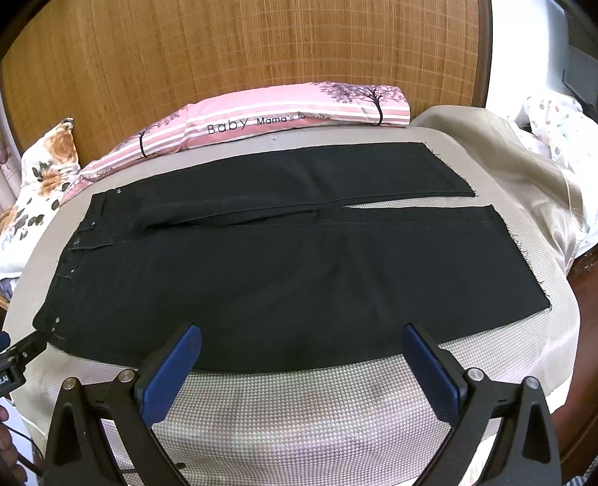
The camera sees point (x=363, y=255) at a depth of 10.2 inches.
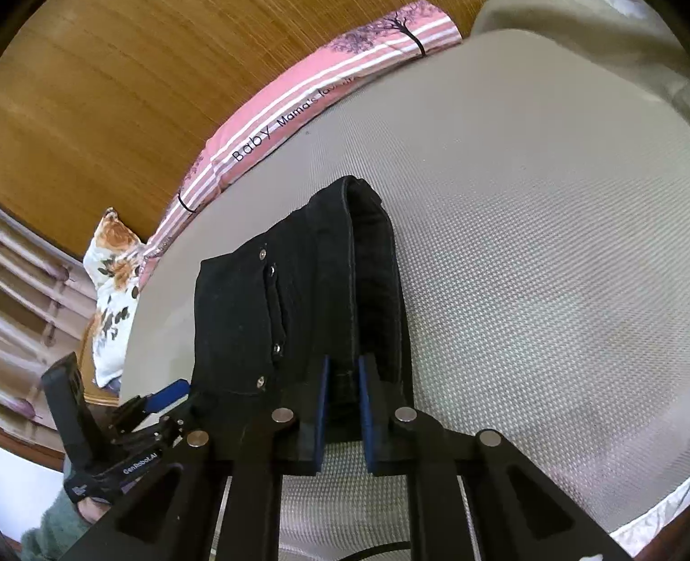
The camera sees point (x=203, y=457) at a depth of 2.2 inches.
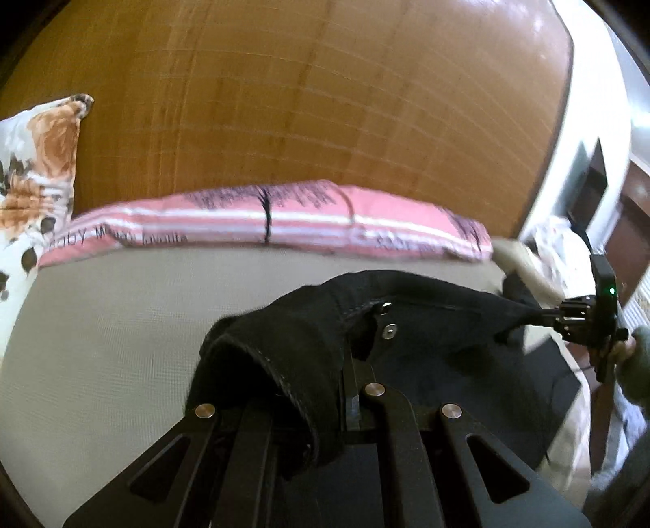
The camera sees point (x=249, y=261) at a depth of 13.9 inches.
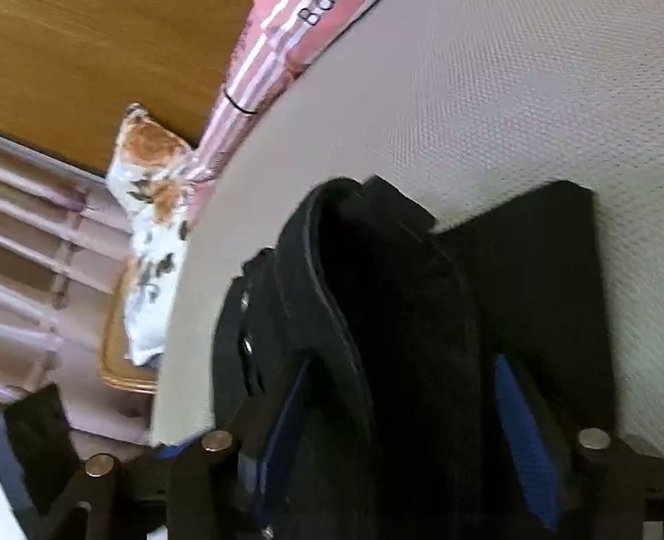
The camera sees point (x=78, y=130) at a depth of 38.3 inches.
